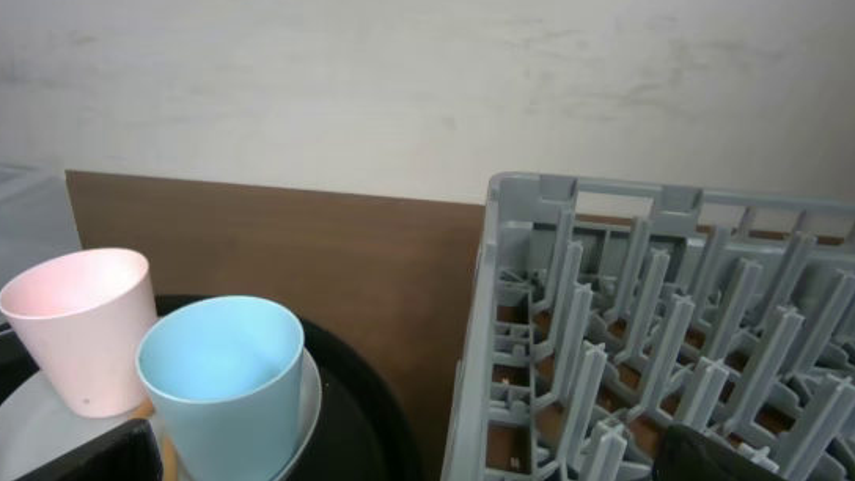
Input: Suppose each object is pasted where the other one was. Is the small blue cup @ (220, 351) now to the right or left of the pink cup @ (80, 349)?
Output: left
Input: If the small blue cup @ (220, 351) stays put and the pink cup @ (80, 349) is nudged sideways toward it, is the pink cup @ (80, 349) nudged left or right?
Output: right
